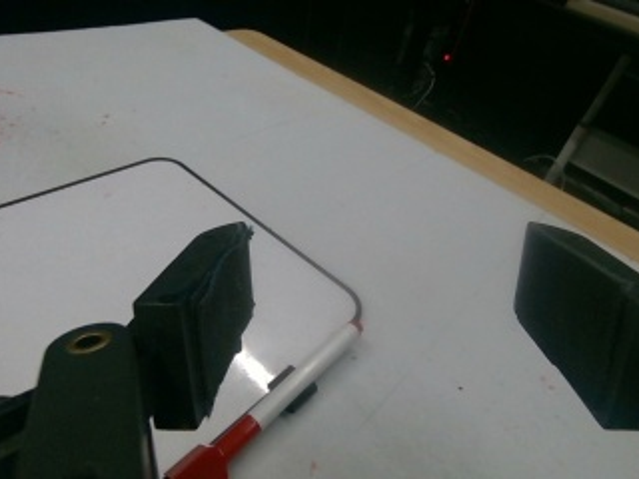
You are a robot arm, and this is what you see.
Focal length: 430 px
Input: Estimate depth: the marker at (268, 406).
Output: About 8 inches.
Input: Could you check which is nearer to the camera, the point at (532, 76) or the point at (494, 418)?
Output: The point at (494, 418).
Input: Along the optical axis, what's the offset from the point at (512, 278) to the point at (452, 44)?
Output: About 59 inches.
